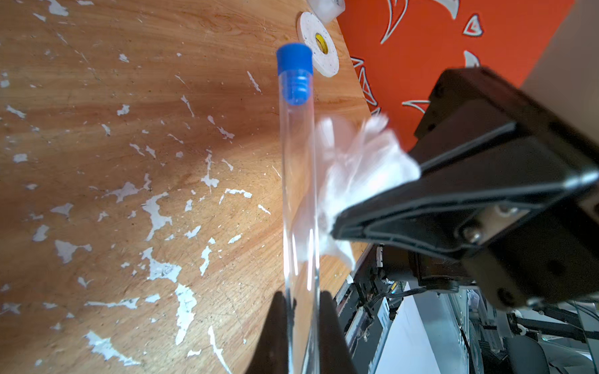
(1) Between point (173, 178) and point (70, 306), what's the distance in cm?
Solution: 10 cm
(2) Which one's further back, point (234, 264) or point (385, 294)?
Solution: Point (385, 294)
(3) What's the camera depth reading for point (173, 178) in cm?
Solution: 20 cm
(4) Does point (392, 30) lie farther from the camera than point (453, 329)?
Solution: No
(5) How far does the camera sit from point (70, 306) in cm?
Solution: 14 cm
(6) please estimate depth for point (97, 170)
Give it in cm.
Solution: 16 cm
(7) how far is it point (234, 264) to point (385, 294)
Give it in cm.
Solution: 31 cm
